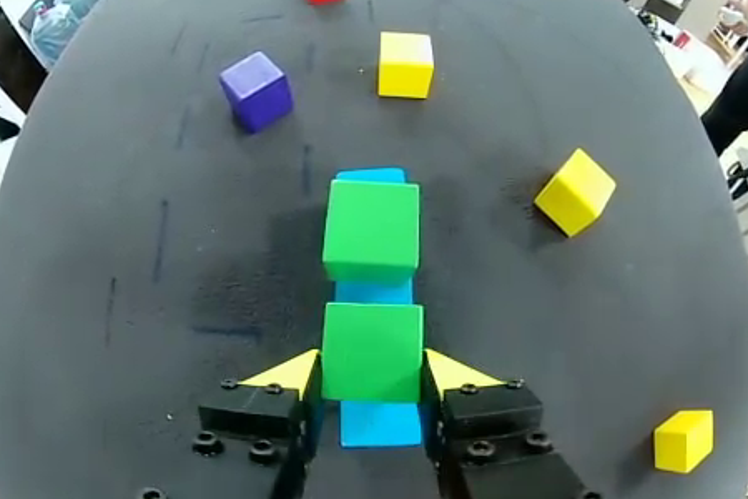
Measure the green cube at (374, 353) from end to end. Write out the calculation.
Real span ≈ 2.9 cm
Endpoints: (319, 353), (423, 353)
Span in the image = 423 - 319 = 104 px
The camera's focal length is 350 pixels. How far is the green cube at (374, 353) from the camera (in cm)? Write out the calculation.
Distance = focal length × real span / span in the image = 350 × 2.9 / 104 = 9.8 cm
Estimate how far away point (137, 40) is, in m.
0.238
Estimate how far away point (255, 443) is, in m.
0.064
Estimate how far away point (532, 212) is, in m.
0.183
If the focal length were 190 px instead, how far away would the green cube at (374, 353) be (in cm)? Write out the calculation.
Distance = focal length × real span / span in the image = 190 × 2.9 / 104 = 5.3 cm
